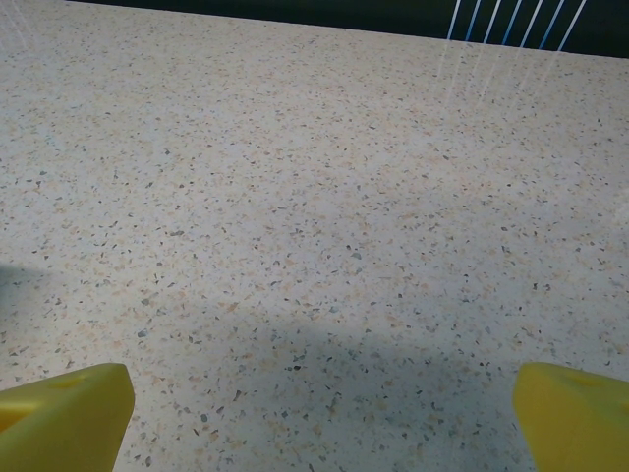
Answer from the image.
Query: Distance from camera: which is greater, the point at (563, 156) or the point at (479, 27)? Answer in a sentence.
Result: Looking at the point at (563, 156) and the point at (479, 27), the one further back is the point at (479, 27).
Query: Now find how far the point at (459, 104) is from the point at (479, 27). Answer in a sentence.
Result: The distance separating the point at (479, 27) and the point at (459, 104) is roughly 140 mm.
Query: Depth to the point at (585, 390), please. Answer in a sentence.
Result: In this image, the depth of the point at (585, 390) is roughly 74 mm.
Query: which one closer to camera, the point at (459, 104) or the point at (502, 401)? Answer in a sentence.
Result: Looking at the point at (459, 104) and the point at (502, 401), the camera sits closer to the point at (502, 401).
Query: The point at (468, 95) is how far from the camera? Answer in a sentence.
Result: The range from the camera to the point at (468, 95) is 316 mm.
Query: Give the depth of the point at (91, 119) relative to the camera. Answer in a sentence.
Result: From the lens, the point at (91, 119) is about 283 mm away.
